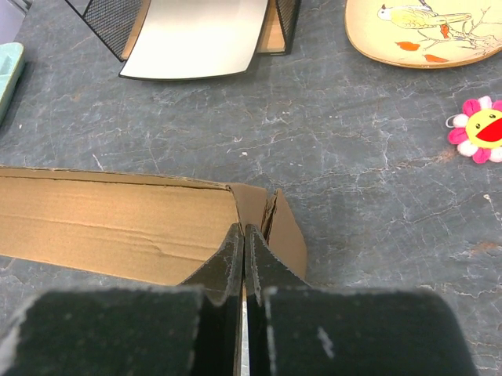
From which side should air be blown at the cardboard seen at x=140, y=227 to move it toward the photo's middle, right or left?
Left
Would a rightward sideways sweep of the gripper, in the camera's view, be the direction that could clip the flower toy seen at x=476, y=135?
Yes
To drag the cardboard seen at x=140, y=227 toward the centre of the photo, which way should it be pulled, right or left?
Right
